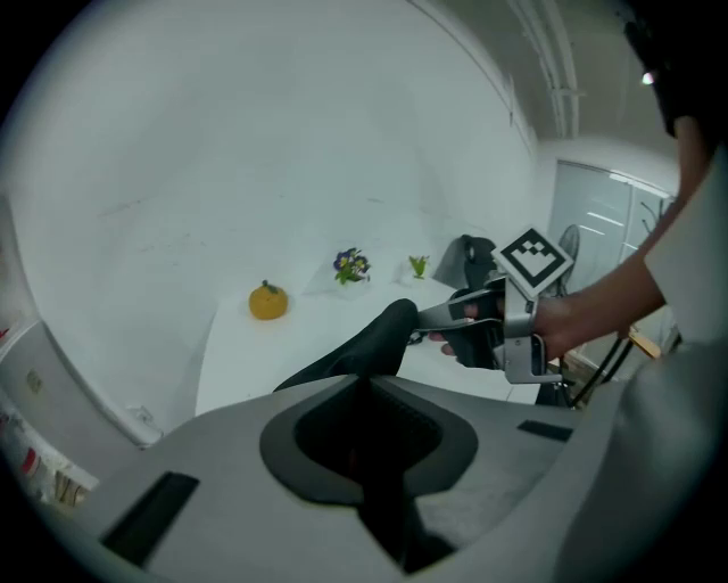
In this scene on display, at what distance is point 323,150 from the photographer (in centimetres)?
39.8

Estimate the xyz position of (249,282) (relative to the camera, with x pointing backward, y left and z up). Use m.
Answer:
(-0.440, 0.323, 0.021)

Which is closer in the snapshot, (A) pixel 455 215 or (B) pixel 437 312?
(B) pixel 437 312

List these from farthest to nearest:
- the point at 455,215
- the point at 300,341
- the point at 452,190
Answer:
the point at 455,215, the point at 452,190, the point at 300,341

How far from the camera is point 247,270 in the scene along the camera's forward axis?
16.72 inches

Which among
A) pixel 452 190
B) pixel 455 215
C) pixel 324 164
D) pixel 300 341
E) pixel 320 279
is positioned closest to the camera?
pixel 300 341

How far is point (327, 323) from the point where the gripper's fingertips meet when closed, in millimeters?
328

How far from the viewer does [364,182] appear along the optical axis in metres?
0.50

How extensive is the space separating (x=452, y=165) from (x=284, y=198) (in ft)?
2.53

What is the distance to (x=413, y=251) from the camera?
735mm

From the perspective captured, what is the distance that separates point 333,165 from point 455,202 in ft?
2.17

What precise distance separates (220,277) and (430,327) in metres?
0.51

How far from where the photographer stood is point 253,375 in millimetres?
253

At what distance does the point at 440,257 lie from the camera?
859 mm

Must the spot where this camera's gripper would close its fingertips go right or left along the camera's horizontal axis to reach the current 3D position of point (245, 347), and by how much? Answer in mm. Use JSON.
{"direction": "left", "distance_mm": 251}

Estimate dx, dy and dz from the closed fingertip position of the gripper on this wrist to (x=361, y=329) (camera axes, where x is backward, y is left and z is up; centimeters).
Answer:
(-30.7, 1.2, -4.4)

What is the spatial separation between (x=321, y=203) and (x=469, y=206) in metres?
0.86

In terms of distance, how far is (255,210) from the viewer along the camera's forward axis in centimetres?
37.7

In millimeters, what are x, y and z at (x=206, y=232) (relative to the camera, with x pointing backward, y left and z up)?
(-331, 392, 145)

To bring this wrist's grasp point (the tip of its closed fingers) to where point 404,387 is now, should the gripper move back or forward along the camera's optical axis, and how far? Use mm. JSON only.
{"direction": "back", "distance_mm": 24}

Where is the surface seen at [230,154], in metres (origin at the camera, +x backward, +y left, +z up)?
(-0.287, 0.320, 0.330)

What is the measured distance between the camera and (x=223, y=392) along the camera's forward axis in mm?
208

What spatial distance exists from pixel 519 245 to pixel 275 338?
440 mm

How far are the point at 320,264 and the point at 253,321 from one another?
0.857 feet

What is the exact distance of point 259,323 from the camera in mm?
383

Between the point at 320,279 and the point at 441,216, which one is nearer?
the point at 320,279

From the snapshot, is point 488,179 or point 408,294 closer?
point 408,294
